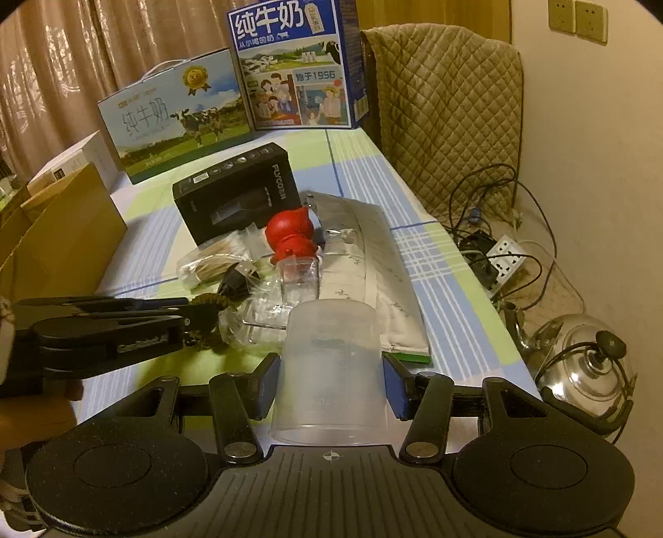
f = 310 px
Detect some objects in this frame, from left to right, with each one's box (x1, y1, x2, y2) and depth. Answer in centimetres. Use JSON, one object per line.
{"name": "blue milk carton box", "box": [99, 49, 254, 183], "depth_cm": 45.8}
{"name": "black box", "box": [172, 143, 301, 245], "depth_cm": 30.0}
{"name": "clear plastic bag", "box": [177, 224, 271, 291], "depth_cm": 28.4}
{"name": "clear plastic bag", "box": [220, 257, 319, 346], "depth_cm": 21.4}
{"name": "blue milk carton box", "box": [228, 0, 368, 129], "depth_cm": 43.5}
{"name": "red figurine", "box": [265, 207, 318, 264], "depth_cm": 27.7}
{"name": "quilted beige chair", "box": [364, 24, 523, 223], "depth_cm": 56.6}
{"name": "white power strip", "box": [487, 235, 526, 297], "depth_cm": 58.0}

